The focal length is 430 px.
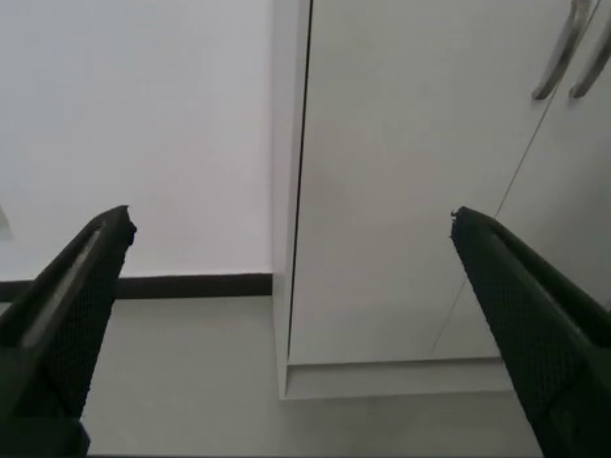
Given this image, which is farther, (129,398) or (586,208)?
(129,398)

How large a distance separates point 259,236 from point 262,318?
0.614 ft

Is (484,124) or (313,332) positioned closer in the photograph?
(484,124)

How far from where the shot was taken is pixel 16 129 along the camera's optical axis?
26.06 inches

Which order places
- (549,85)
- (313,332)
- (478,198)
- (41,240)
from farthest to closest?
(41,240), (313,332), (478,198), (549,85)

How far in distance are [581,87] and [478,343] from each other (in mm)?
451

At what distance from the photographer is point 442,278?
61.6 centimetres

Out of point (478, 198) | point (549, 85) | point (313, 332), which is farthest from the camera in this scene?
point (313, 332)

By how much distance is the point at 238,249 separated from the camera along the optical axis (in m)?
0.894

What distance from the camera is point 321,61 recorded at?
386mm

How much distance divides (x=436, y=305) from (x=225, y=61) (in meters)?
0.485

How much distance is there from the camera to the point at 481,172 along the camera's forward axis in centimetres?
50.3

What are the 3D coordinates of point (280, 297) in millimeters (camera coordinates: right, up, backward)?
(-42, -108, -678)

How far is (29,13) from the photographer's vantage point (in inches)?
22.27

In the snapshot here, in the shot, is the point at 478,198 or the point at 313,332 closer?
the point at 478,198

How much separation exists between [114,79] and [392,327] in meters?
0.576

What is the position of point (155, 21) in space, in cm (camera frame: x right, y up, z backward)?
(-21.6, 29.8, -59.9)

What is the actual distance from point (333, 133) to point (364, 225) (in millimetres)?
135

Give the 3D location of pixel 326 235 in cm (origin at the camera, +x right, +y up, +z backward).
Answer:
(2.3, -0.8, -52.8)

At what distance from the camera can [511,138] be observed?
0.479 m

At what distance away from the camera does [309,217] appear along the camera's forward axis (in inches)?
19.76

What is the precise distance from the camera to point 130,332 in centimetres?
87.4

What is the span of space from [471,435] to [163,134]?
30.30 inches
